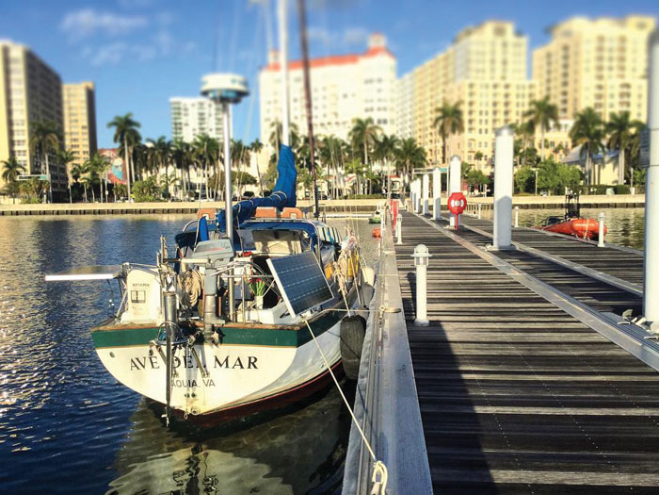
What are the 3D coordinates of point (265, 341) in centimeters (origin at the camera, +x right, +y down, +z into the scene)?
(-107, 159, 939)

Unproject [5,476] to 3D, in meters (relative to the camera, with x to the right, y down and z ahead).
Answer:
(-5.28, 3.73, 9.05)

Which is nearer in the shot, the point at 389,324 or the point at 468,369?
the point at 468,369

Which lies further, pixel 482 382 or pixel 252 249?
pixel 252 249

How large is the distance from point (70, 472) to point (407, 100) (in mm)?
14700

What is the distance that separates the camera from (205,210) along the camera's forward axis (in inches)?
543

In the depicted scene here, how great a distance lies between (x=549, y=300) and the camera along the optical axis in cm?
1168

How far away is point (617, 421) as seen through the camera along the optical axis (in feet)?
19.6

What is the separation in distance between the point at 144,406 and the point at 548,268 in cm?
1136

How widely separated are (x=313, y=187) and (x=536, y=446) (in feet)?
47.8

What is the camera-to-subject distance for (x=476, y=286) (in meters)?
13.4

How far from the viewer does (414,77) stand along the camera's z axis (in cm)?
1425

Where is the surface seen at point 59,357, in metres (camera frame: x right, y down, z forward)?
(-7.41, 3.03, 15.28)

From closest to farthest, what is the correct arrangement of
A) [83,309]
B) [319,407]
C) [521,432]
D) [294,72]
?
[521,432], [319,407], [294,72], [83,309]

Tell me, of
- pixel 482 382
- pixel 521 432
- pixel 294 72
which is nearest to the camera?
pixel 521 432

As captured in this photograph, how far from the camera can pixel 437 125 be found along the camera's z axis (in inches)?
1203

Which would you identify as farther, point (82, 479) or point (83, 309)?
point (83, 309)

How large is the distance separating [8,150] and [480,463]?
5954 cm

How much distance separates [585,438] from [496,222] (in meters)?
15.5

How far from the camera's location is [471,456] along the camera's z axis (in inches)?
210

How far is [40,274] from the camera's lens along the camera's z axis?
30.5m

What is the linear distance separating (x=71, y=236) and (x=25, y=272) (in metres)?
26.8

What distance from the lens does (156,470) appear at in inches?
363
